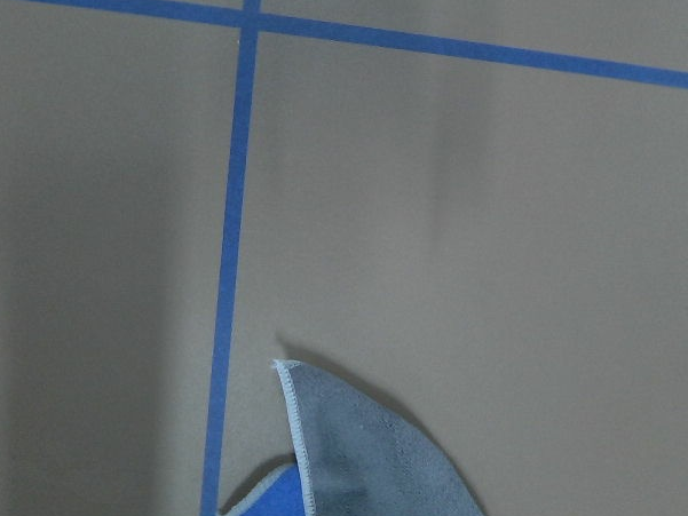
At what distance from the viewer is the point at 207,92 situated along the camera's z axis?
1.006 feet

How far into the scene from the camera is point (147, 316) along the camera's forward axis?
1.032 feet

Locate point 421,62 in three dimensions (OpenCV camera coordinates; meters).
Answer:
(0.047, -0.118, 0.319)

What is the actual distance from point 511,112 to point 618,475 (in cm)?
25.4

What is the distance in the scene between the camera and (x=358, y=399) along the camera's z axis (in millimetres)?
316

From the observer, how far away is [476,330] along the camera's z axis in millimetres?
339

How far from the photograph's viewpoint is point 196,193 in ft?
1.021

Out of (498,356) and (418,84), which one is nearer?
(418,84)

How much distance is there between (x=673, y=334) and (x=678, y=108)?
0.149 metres

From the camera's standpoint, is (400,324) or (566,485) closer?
(400,324)

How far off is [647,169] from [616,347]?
118 millimetres

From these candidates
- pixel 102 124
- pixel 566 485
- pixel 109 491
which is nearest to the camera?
pixel 102 124

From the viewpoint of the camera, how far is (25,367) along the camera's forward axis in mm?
309

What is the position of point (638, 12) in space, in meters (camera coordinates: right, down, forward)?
(0.185, -0.155, 0.332)

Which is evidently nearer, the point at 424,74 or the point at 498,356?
the point at 424,74

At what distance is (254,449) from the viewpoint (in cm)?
33.0

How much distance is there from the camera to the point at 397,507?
0.323 m

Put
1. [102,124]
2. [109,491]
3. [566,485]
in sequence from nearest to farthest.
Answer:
[102,124], [109,491], [566,485]

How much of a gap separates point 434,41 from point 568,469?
29.1cm

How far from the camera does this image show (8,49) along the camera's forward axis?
0.959 ft

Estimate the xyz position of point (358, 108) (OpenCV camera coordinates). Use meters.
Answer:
(0.009, -0.090, 0.318)

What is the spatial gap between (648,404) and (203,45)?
1.201 feet

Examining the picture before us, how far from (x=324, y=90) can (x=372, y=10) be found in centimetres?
5.5
